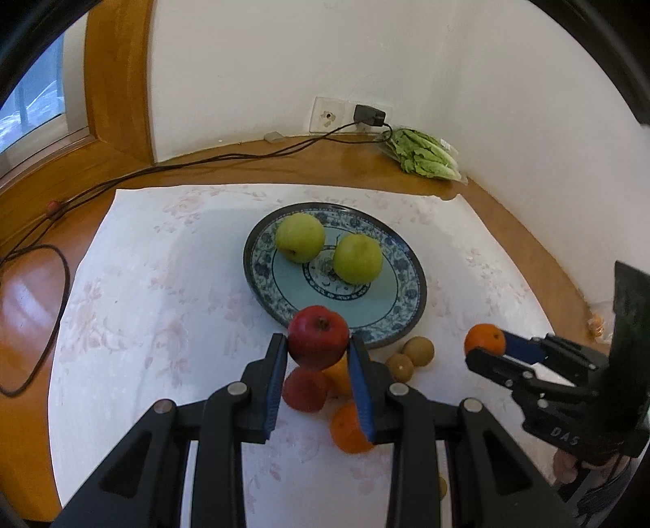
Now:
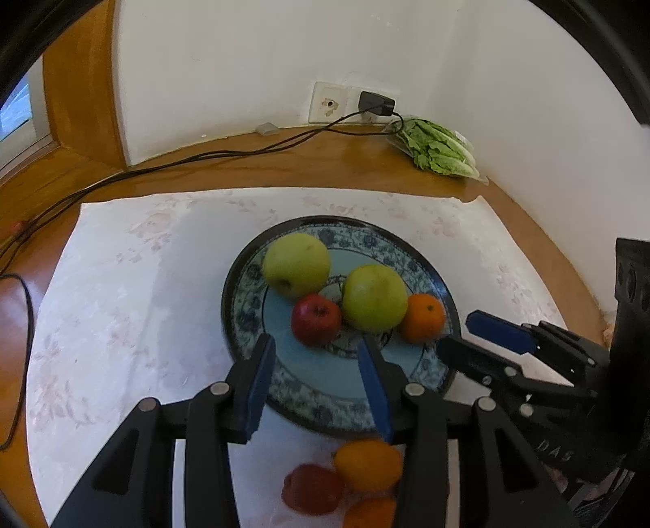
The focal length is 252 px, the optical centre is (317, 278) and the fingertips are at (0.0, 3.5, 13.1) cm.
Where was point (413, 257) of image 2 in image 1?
[389, 235]
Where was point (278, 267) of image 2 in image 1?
[287, 241]
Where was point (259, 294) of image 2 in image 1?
[270, 253]
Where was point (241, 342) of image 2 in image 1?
[257, 281]
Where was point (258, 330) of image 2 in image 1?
[269, 276]
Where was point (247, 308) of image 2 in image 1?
[261, 261]
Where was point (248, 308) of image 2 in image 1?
[262, 261]
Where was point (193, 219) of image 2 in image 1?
[217, 204]
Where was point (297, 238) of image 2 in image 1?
[301, 218]
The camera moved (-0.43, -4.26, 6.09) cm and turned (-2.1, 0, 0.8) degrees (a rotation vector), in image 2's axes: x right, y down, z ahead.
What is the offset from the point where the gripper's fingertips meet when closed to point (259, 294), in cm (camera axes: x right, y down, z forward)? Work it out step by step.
Match in image 1: (270, 253)
Lens distortion: small
Without the rotation = (270, 253) rotated by (2.1, 0, -0.8) degrees = (269, 244)
Shift in y = 244 - 294 = -50 px
Pixels from centre = 244 - 278 = -34 px
Depth = (focal length · move down - pixels from centre · move ahead) / shift = (252 · (-4.26) - (-34) · 6.09) / (-50) = (-1073.52 - (-207.06)) / (-50) = -866.46 / (-50) = 17.3 cm
Right of the camera = (x - centre x) · depth / focal length = (259 - 317) · 17.3 / 252 = -4.0 cm
Down from the camera = (y - centre y) · depth / focal length = (294 - 278) · 17.3 / 252 = 1.1 cm
From the fingertips = (right, down, depth) - fingertips = (-4.0, 1.1, 17.3) - (0.0, 3.5, 13.1) = (-4.0, -2.4, 4.2) cm
Between the fingers? no
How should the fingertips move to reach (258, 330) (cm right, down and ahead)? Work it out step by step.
Match in image 1: (269, 276)
Lens distortion: small
Without the rotation = (269, 276) rotated by (2.1, 0, -0.8) degrees = (269, 267)
Shift in y = 267 - 330 = -63 px
Pixels from centre = 267 - 278 = -11 px
Depth = (focal length · move down - pixels from centre · move ahead) / shift = (252 · (-4.26) - (-11) · 6.09) / (-63) = (-1073.52 - (-66.99)) / (-63) = -1006.53 / (-63) = 16.0 cm
Right of the camera = (x - centre x) · depth / focal length = (258 - 317) · 16.0 / 252 = -3.7 cm
Down from the camera = (y - centre y) · depth / focal length = (330 - 278) · 16.0 / 252 = 3.3 cm
From the fingertips = (right, down, depth) - fingertips = (-3.7, 3.3, 16.0) - (0.0, 3.5, 13.1) = (-3.7, -0.2, 2.9) cm
Between the fingers? no
